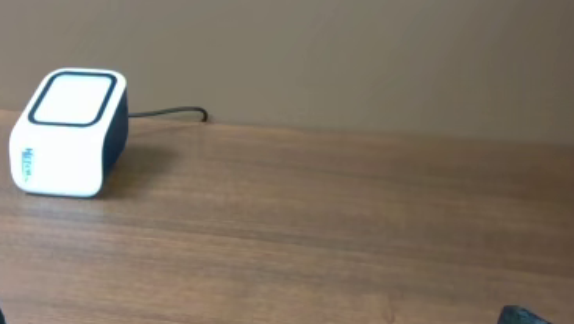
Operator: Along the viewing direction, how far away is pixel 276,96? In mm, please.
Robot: 618 mm.
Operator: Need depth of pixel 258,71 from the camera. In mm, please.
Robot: Close to 605 mm.
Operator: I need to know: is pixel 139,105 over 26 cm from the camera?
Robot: yes
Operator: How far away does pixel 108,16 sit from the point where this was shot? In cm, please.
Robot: The depth is 57.8 cm.
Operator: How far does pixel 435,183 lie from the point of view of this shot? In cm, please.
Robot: Depth: 52.9 cm.
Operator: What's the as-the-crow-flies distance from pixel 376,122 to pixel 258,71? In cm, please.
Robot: roughly 15.7 cm
